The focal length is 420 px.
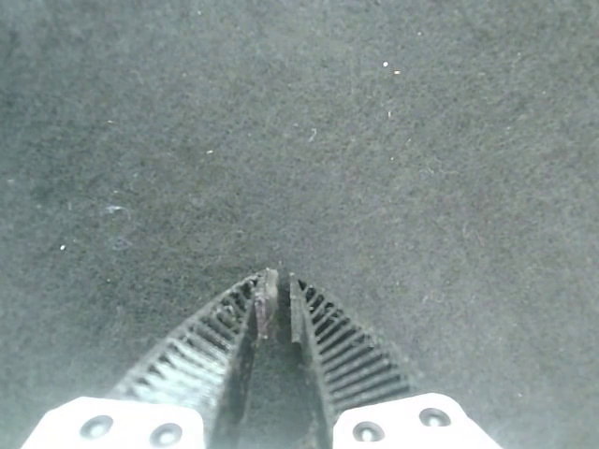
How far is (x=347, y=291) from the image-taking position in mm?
127

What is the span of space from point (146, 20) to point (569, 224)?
0.140 meters

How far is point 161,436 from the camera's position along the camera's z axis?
0.237ft

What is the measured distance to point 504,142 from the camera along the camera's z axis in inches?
4.79

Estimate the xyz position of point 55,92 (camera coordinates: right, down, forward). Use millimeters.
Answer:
(-77, -40, 137)

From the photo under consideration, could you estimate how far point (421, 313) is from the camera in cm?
12.5

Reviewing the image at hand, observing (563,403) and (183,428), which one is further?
(563,403)

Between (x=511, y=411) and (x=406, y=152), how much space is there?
0.080 meters

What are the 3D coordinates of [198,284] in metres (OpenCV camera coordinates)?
(-0.030, 0.021, 0.133)

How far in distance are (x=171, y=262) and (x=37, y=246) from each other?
0.046 metres

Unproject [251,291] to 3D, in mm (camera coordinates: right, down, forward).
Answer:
(-12, 20, 116)

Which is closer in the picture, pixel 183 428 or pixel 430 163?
pixel 183 428

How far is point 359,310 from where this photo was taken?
127mm

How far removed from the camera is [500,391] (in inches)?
4.81

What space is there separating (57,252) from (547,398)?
0.155 m

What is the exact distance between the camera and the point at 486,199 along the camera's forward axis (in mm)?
122

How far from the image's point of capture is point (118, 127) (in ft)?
0.443

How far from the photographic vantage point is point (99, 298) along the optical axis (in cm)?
13.7

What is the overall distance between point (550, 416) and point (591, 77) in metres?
0.097

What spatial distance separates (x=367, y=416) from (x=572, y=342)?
7.9cm
